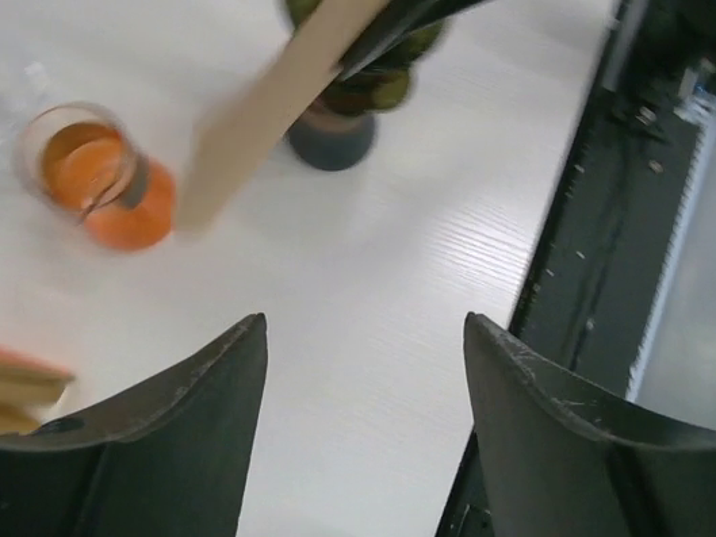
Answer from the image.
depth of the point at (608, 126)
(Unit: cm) Approx. 54.7 centimeters.
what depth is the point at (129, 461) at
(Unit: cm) Approx. 6.5 centimeters.
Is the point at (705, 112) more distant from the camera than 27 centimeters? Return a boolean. True
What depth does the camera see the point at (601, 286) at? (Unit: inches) Approx. 20.4 inches.
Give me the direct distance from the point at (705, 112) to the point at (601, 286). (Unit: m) Approx. 0.237 meters.
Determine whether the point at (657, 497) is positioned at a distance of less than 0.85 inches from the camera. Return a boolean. False
